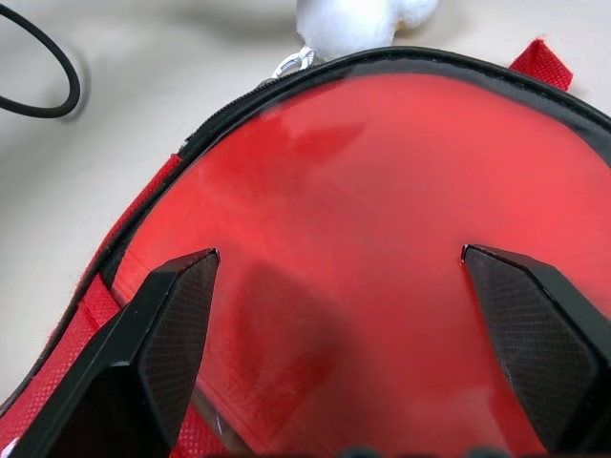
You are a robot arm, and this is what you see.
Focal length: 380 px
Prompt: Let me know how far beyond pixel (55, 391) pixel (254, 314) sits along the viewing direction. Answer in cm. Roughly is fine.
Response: 5 centimeters

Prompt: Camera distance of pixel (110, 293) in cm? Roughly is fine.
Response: 12 centimeters

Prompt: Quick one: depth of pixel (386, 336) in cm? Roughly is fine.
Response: 10 centimeters

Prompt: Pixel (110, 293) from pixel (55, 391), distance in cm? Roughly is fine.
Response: 7 centimeters

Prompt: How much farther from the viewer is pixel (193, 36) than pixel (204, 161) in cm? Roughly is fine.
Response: 8 centimeters

